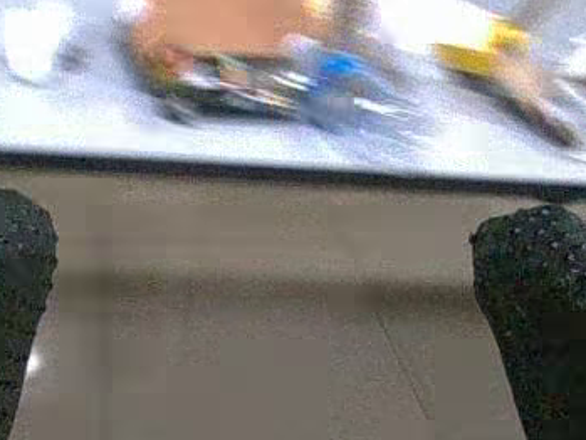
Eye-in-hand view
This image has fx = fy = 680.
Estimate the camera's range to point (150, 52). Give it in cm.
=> It's about 41.9 centimeters away.
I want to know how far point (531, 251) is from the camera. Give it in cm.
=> Maybe 9.4 centimeters.
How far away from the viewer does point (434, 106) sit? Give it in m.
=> Depth: 0.510 meters.
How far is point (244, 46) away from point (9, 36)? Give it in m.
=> About 0.165 meters apart.
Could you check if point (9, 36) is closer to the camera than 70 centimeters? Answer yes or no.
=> yes
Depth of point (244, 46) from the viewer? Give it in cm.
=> Its depth is about 48.6 centimeters.
